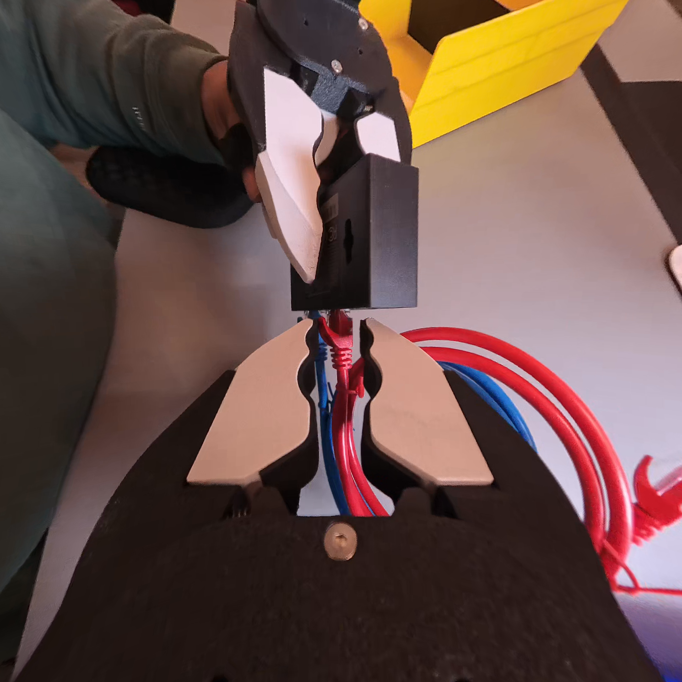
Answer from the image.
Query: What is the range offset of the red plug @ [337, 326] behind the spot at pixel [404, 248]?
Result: About 2.9 cm
